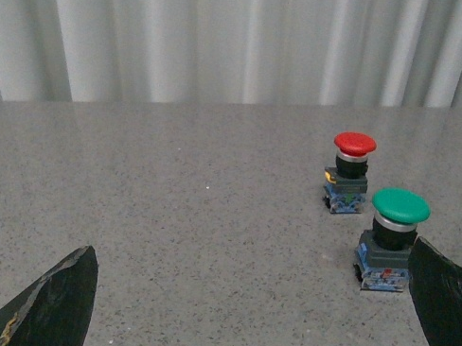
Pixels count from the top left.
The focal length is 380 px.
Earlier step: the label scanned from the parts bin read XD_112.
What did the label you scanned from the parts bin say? It said XD_112.
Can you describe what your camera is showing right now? Two push buttons with dark bodies, one with a red cap and one with a green cap, stand on a speckled grey surface in front of a white panelled wall, with dark gripper fingers at the lower corners.
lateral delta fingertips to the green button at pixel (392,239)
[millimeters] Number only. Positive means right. 120
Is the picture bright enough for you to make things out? Yes, the scene is evenly lit and bright enough to see clearly.
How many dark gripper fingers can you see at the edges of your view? I can see two gripper fingers.
